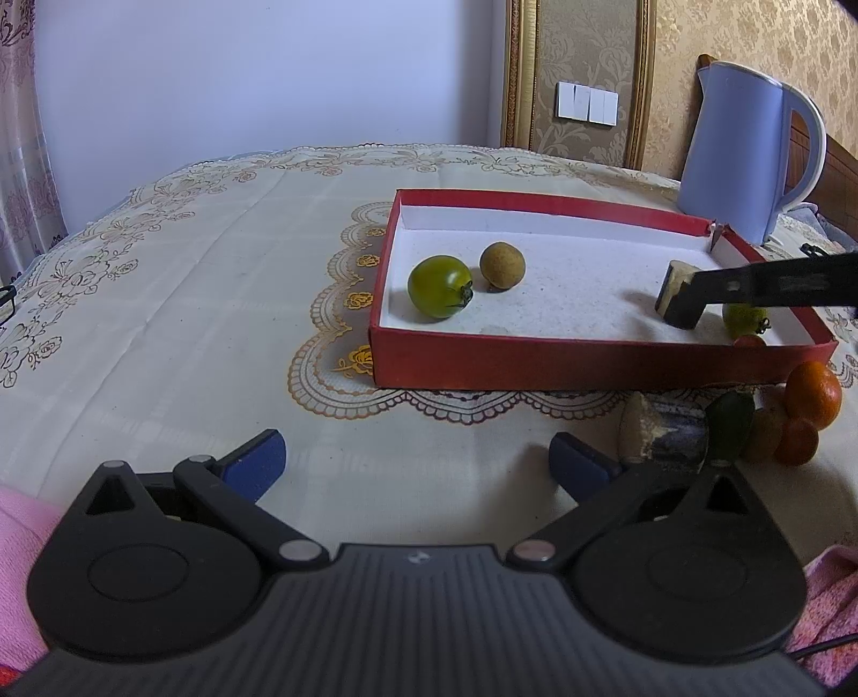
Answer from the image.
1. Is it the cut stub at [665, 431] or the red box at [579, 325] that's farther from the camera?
The red box.
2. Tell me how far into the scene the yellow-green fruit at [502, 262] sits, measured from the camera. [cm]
About 22.6 cm.
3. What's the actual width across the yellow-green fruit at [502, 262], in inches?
About 1.1 in.
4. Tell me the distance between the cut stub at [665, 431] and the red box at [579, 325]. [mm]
About 103 mm.
